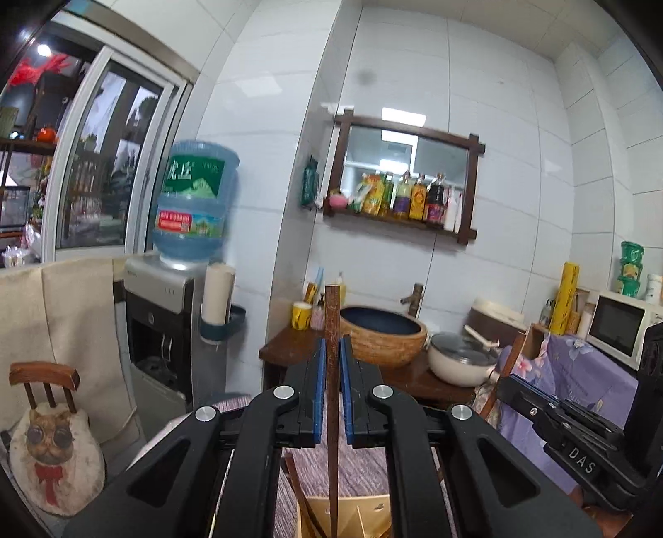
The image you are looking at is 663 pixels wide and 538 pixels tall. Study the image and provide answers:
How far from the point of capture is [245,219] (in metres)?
0.862

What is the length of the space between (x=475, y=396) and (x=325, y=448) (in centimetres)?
60.6

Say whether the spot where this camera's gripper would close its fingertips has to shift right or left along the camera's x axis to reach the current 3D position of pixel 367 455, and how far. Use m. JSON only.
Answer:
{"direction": "right", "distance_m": 0.075}

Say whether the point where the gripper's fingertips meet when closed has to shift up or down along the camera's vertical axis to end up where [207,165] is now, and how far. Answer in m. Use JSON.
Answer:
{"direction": "up", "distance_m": 0.375}

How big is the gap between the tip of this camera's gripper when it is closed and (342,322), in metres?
0.748

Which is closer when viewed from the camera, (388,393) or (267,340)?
(388,393)

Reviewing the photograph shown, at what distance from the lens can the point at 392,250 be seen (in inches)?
46.42

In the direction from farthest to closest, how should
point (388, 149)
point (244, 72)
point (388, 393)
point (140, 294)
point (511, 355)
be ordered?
point (388, 149) → point (244, 72) → point (140, 294) → point (511, 355) → point (388, 393)

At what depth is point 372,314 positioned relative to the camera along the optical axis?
1.105 metres

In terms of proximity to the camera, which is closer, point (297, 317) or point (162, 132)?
point (162, 132)

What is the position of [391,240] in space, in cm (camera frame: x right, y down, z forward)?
(28.0, -17.8, 117.5)

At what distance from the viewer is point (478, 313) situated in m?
0.968

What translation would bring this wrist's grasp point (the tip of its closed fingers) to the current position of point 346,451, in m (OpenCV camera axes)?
(0.029, 0.328, 0.311)

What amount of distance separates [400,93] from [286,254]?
1.055 meters

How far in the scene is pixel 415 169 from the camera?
1111mm

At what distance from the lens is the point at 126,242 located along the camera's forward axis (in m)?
0.695

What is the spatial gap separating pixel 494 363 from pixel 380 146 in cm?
108.6

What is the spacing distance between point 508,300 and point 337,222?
978 mm

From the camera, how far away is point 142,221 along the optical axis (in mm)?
752

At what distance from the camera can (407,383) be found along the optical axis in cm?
77.1

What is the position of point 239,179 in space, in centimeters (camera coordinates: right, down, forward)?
(-34.4, -36.5, 84.9)

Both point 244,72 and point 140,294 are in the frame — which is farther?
point 244,72

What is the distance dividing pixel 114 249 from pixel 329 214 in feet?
3.109

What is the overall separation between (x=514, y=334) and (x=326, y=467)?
0.941m

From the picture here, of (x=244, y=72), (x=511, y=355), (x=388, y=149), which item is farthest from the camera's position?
(x=388, y=149)

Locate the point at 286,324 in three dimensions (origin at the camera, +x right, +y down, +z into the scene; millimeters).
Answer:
(-202, 205, 1099)

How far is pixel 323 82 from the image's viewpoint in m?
0.839
